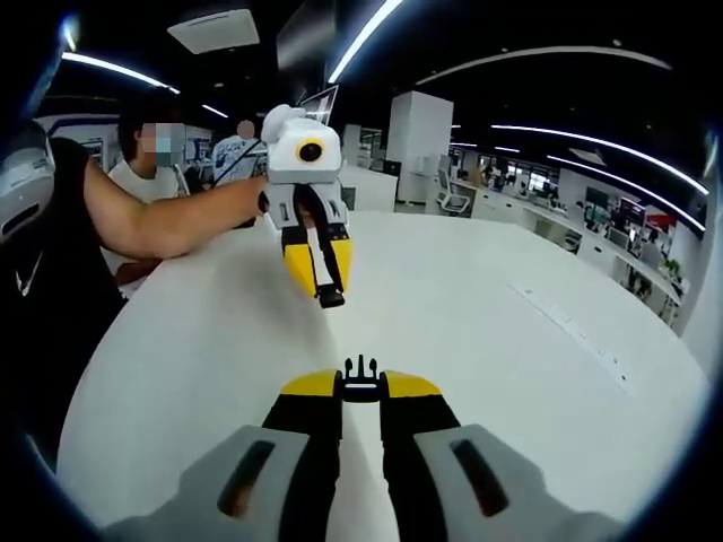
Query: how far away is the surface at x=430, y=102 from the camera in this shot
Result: Close to 385cm.
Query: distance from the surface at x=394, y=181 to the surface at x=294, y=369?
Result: 212cm or so.
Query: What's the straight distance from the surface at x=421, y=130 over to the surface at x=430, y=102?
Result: Straight line: 72cm.
